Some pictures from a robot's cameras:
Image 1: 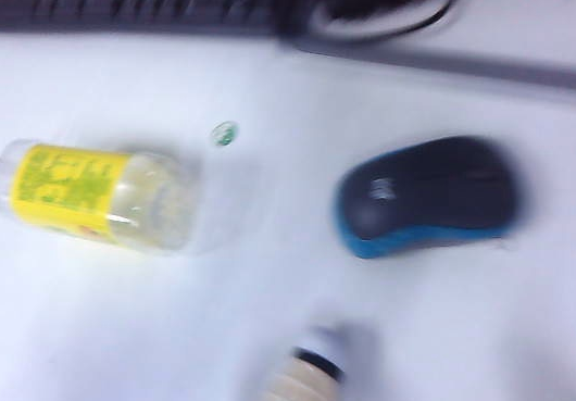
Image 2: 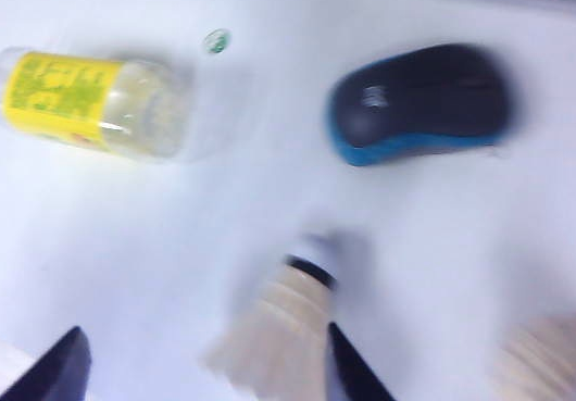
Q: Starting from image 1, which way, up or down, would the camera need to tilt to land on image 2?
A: down
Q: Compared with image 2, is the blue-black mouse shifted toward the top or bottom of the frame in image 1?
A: bottom
